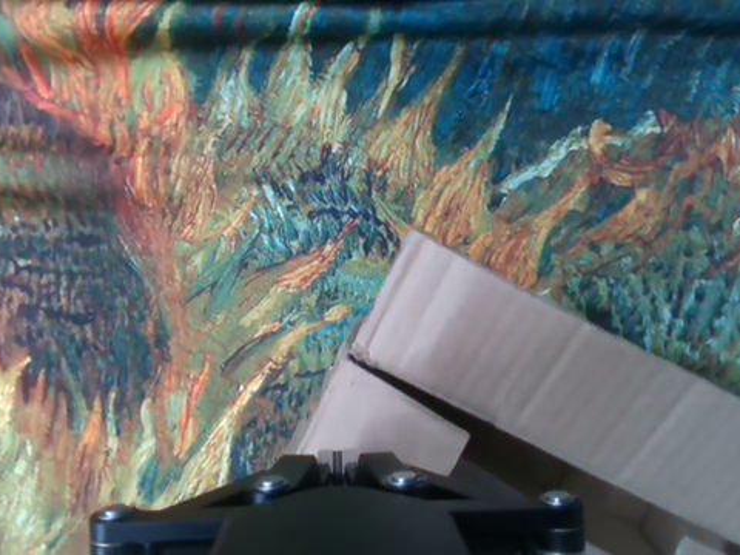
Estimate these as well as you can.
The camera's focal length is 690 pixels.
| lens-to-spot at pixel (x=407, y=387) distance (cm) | 27.4 |
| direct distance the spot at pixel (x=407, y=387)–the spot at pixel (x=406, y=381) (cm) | 0.4 |
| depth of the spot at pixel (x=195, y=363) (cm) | 41.5 |
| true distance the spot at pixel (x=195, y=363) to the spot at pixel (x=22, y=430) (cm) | 11.4 |
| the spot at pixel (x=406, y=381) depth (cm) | 27.1 |
